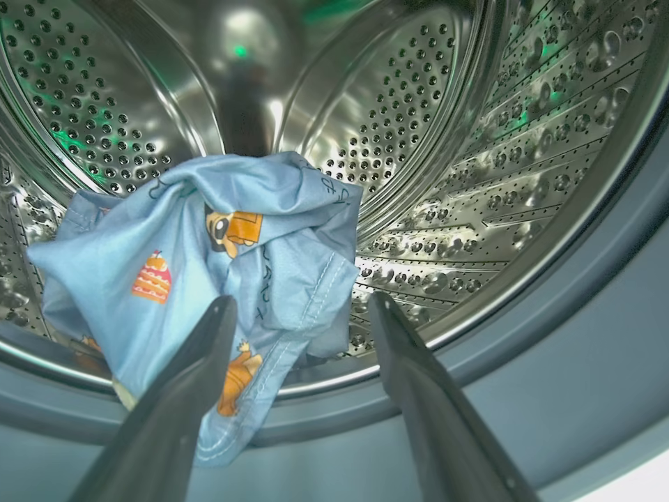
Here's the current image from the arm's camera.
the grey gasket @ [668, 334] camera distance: 0.112m
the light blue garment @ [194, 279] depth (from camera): 0.124m
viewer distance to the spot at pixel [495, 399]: 0.142m
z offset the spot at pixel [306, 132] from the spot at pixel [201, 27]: 0.086m
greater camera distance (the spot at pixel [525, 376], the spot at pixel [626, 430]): the spot at pixel [525, 376]
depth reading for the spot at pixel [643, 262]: 0.126m
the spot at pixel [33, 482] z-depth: 0.099m
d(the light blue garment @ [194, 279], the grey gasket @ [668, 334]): 0.160m
